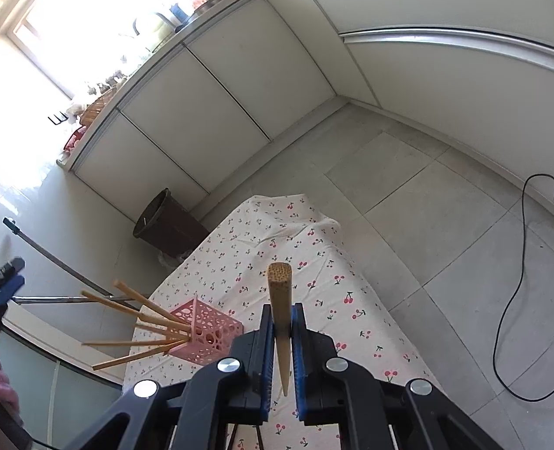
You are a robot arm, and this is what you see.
What's farther from the viewpoint: pixel (170, 155) or pixel (299, 19)?
a: pixel (299, 19)
b: pixel (170, 155)

b: pixel (170, 155)

Based on this photo, what's the distance between pixel (170, 155) and pixel (369, 328)?
a: 46 inches
b: 214 inches
c: 99 inches
d: 461 inches

a: 46 inches

quick q: pixel (111, 270) farther from cam than pixel (113, 228)?
a: No
b: Yes

a: No

Estimate, in the real 3D scene, the distance from pixel (326, 301) to pixel (113, 228).
a: 45 inches
b: 21 inches
c: 10 inches
d: 98 inches

a: 45 inches

Find the depth of pixel (326, 301).
a: 20 inches
b: 14 inches

b: 14 inches

Camera distance of pixel (369, 328)?
a: 11 inches
b: 1 inch
c: 5 inches
d: 3 inches

a: 11 inches

So how far away from us is pixel (160, 160) in this picture?
a: 46 inches
b: 100 inches

a: 46 inches

Could you tell me how far apart pixel (299, 19) and pixel (111, 270) really are?
a: 49 inches
b: 12 inches
c: 24 inches

a: 49 inches

